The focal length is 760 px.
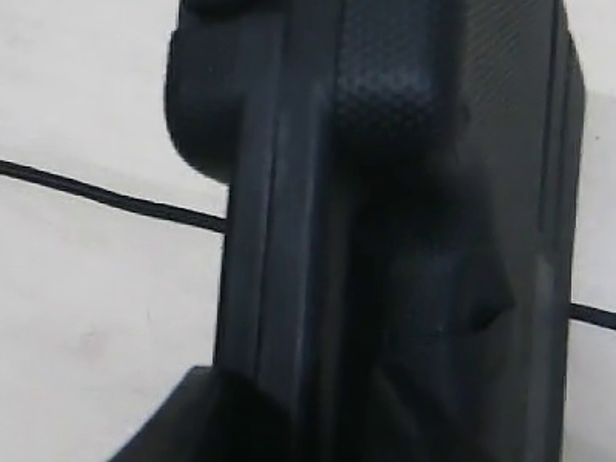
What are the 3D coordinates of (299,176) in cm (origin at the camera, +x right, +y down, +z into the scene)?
(-0.1, -0.8, 11.2)

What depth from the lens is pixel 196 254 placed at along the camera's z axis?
34.1 centimetres

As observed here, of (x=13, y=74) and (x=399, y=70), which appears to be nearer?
(x=399, y=70)

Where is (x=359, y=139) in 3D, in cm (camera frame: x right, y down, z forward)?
(0.8, -1.4, 11.4)

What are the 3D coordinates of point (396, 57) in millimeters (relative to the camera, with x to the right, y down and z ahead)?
(13, -25, 112)

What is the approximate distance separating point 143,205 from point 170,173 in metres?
0.019

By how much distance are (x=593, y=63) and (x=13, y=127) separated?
270 millimetres

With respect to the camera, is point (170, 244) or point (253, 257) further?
point (170, 244)

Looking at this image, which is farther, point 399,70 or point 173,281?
point 173,281

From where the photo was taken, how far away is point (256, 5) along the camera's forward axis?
0.120 m

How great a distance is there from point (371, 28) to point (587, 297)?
213 mm

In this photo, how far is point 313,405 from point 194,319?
0.236 m

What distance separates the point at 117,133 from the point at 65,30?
0.063 m

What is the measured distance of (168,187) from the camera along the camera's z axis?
349 mm

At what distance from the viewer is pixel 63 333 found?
356 millimetres

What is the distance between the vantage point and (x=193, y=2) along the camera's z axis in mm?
123

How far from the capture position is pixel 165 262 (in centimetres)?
34.5

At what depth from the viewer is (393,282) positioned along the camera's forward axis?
0.135m

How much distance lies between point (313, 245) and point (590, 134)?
22.3 cm

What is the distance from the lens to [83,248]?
1.175ft

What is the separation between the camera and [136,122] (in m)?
0.358
